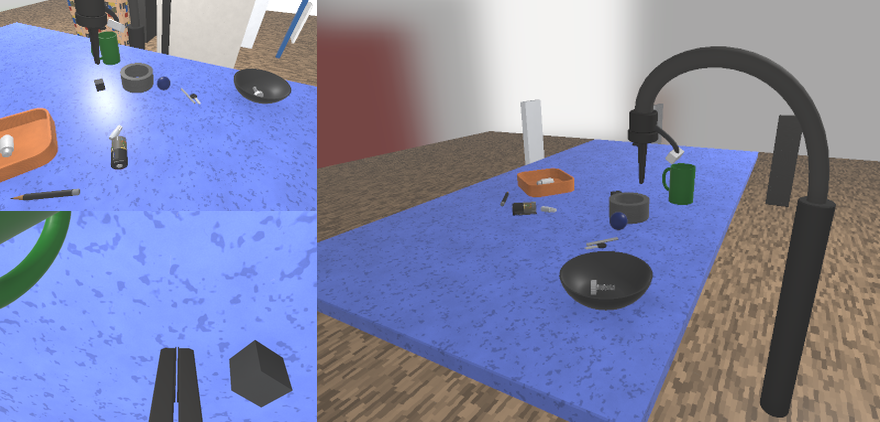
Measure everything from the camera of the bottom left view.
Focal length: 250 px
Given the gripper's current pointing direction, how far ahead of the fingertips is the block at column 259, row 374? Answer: Around 1.8 cm.
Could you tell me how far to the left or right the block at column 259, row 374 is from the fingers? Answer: 5.0 cm right.
